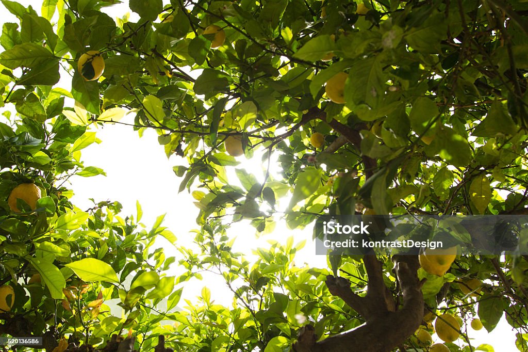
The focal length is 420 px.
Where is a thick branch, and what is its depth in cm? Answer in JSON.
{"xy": [346, 293], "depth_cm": 83.7}
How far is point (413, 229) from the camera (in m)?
0.85
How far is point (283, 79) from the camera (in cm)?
82.2
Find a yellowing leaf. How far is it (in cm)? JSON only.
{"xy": [480, 193], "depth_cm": 88.3}
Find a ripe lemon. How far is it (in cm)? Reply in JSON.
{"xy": [438, 260], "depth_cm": 79.7}
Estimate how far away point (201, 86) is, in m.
0.82
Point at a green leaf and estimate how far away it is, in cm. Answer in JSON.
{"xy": [93, 270], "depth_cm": 73.5}
